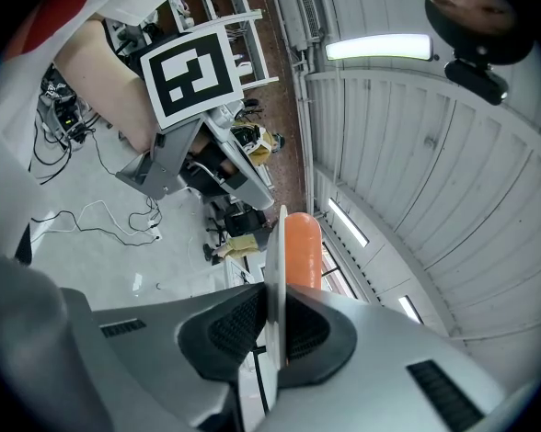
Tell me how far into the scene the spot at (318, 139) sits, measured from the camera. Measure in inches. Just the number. 110.1
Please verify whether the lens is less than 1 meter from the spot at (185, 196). Nope.
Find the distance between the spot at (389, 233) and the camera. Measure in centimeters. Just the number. 171.7
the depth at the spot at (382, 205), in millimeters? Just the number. 1813
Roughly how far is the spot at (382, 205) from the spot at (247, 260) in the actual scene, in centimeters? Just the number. 392.6
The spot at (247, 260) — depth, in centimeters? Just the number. 436.0
